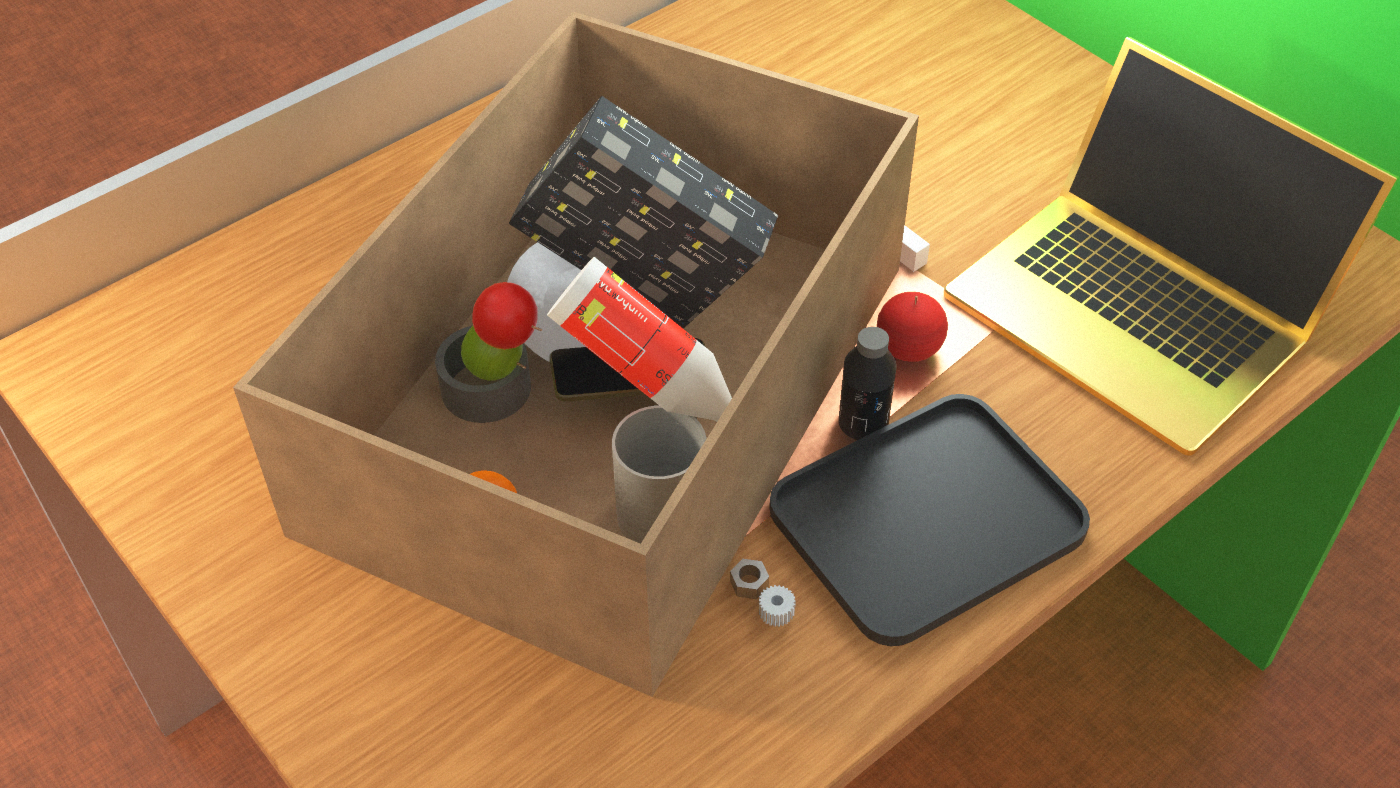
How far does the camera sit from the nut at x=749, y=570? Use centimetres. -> 149 cm
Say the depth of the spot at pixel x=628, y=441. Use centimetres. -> 150 cm
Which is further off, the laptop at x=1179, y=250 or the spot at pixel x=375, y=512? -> the laptop at x=1179, y=250
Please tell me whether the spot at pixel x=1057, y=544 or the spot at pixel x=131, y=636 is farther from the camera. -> the spot at pixel x=131, y=636
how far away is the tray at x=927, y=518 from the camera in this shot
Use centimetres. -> 154 cm
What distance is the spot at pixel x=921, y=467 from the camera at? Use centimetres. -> 158 cm
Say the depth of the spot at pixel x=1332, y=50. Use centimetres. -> 174 cm
